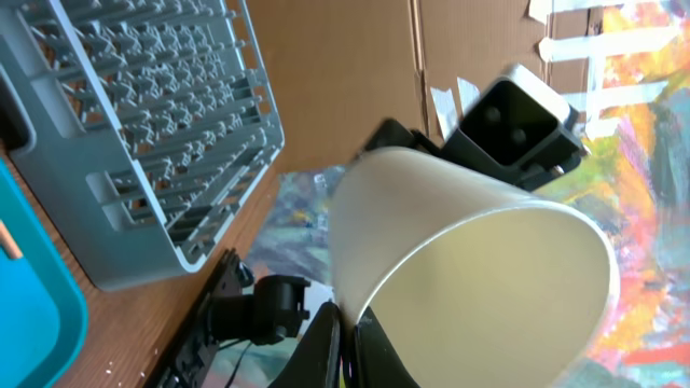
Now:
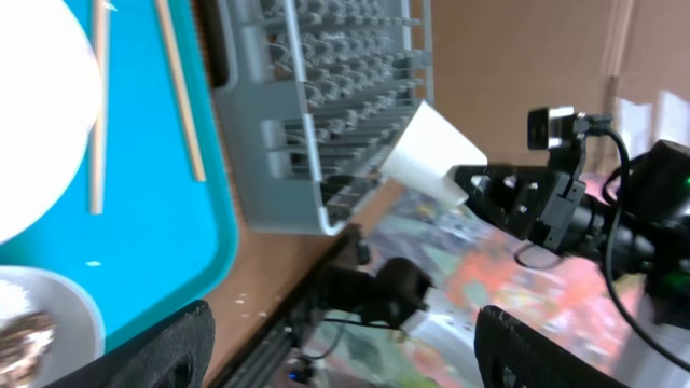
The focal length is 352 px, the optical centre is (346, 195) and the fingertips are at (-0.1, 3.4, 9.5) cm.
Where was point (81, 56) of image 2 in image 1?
out of view
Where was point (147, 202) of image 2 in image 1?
out of view
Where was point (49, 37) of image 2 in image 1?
out of view
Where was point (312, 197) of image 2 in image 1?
[163, 240]
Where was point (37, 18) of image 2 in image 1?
out of view
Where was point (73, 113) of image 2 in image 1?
out of view
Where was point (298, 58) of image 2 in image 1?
[106, 106]
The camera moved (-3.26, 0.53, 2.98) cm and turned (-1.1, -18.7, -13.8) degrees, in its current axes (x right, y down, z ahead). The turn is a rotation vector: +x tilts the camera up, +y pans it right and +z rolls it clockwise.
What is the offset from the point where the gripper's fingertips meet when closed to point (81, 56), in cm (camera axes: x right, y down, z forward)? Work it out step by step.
Match in image 1: out of view, so can't triangulate
Estimated depth ≈ 19.7 cm
Right of the camera ≈ -15.1 cm
Down from the camera ≈ -7.9 cm
Offset = (right, down, depth) - fingertips = (-15.1, -7.9, 19.7) - (-0.1, 3.4, 9.5) = (-15.0, -11.3, 10.2) cm
If I closed now, would that point be between the fingertips? no
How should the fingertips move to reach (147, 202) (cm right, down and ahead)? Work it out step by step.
Match in image 1: out of view, so can't triangulate
Estimated depth ≈ 29.0 cm
Right of the camera ≈ -16.6 cm
Down from the camera ≈ 0.6 cm
Offset = (right, down, depth) - fingertips = (-16.6, 0.6, 29.0) - (-0.1, 3.4, 9.5) = (-16.5, -2.8, 19.5) cm
If I closed now, would that point be between the fingertips? no
